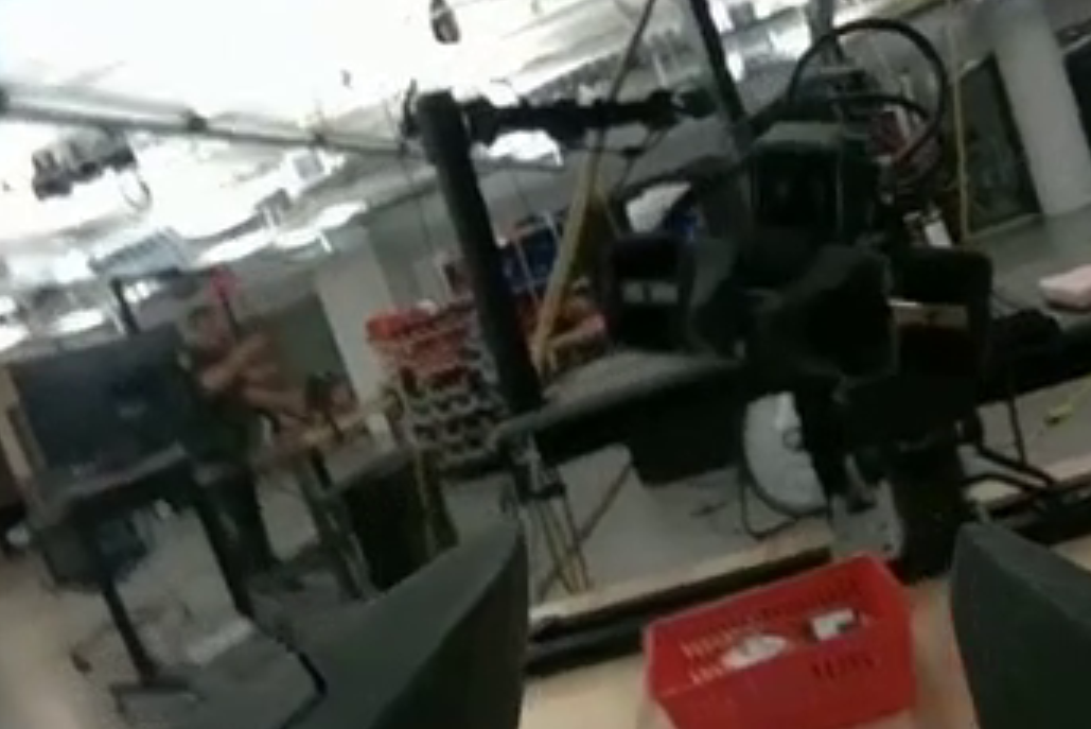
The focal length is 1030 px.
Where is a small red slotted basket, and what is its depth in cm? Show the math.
Pixel: (838, 682)
Endpoints: (661, 705), (909, 624)
Apparent span = √((909 - 661)² + (705 - 624)²) = 261 px
Real span ≈ 14.0 cm
Distance from the camera = focal length · real span / apparent span = 1030 · 14.0 / 261 = 55.2 cm
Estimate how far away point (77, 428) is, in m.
3.597
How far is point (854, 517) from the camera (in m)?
0.842
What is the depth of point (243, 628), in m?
3.743
